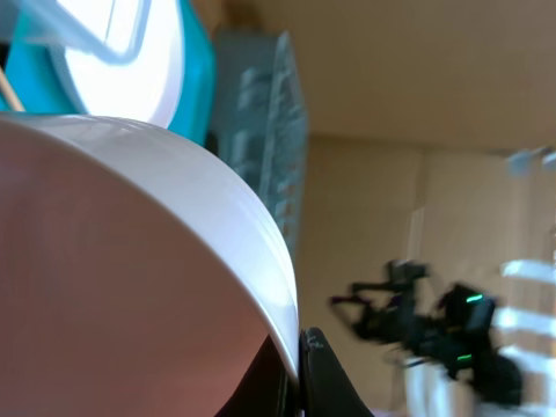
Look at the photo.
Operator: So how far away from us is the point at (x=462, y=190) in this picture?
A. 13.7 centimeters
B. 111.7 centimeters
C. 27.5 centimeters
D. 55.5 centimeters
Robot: B.
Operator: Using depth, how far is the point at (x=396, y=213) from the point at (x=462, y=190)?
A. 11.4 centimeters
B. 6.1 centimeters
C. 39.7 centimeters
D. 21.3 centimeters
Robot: D.
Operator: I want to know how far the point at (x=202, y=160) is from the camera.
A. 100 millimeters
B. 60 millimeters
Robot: A.
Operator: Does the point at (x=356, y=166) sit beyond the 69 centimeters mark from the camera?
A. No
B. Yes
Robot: B.
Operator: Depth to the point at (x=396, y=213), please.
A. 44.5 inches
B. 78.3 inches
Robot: A.
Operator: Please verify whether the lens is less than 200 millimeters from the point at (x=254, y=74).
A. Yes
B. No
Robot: B.
